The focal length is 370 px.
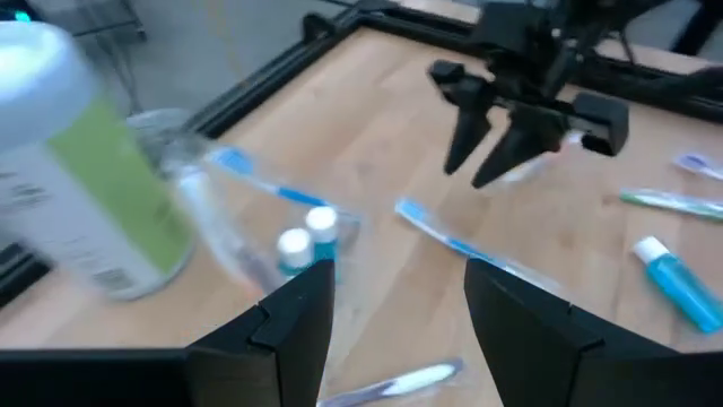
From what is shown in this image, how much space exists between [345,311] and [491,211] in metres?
0.195

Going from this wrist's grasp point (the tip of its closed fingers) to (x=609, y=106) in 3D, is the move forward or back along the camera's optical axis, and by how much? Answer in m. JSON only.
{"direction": "forward", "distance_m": 0.146}

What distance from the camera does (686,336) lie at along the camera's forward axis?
1.031 ft

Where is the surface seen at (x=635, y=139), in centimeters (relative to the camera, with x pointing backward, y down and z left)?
(-47.4, -8.8, -35.5)

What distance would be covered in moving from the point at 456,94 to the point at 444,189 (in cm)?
12.0

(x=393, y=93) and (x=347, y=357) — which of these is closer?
(x=347, y=357)

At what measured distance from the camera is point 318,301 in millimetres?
83

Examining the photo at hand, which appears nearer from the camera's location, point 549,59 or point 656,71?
point 549,59

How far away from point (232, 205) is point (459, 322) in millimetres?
271

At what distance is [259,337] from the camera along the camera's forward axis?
0.203ft

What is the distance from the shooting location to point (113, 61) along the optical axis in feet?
7.497

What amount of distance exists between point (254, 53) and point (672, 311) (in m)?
2.484

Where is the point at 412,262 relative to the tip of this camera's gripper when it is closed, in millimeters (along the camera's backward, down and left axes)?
(-254, 36, -38)

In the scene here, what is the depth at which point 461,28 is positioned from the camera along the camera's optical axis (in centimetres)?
63.8

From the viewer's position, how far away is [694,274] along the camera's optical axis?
35.2 cm

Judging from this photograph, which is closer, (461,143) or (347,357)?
(347,357)

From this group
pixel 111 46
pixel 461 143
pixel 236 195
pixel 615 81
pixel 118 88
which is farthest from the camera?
pixel 111 46

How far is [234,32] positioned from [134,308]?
8.665 ft

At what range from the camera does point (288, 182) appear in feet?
1.424

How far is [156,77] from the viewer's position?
217.9cm

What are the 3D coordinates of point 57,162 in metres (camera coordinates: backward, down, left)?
(-0.224, -0.028, 0.190)

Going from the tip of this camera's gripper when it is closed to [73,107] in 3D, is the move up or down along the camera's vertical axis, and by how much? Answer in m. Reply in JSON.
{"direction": "up", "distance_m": 0.079}

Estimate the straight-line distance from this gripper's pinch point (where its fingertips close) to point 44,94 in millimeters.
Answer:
228

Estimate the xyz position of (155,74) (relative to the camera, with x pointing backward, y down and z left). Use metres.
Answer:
(-2.205, -0.808, 1.271)

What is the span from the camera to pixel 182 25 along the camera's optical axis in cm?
259.1

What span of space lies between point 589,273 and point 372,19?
1.795 ft

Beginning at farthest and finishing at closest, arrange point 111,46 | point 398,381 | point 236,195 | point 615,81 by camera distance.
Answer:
point 111,46 > point 615,81 > point 236,195 > point 398,381
